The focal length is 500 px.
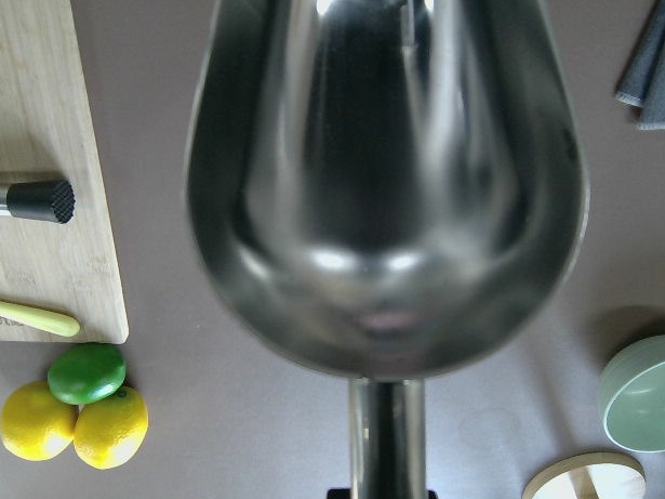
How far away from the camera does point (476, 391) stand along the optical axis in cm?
52.6

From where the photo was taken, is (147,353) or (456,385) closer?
(147,353)

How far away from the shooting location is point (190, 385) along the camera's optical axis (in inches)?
20.02

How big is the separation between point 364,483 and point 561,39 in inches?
13.55

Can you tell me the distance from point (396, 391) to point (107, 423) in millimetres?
426

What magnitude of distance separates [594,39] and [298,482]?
0.539 metres

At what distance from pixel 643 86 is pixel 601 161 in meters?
0.062

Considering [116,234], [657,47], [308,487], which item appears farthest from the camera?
[308,487]

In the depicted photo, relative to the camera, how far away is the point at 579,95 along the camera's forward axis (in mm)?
367

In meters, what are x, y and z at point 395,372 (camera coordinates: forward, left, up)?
(0.129, -0.016, -0.032)

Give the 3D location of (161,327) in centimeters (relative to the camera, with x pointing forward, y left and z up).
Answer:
(46.8, 15.9, -7.3)

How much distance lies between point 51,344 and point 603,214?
510mm

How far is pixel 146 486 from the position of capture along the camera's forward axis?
0.590m

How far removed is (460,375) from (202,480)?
32.4 cm

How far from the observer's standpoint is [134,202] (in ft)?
1.321

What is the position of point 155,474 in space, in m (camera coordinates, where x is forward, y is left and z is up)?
(0.578, 0.204, -0.259)

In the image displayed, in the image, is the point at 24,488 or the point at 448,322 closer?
the point at 448,322

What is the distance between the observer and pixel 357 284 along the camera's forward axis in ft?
0.499

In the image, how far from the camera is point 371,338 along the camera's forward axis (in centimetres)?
14.1

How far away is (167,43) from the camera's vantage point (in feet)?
1.122

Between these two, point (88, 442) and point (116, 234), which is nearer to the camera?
point (116, 234)

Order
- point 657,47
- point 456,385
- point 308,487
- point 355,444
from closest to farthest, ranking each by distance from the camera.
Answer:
point 355,444, point 657,47, point 456,385, point 308,487

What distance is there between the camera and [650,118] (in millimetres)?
367
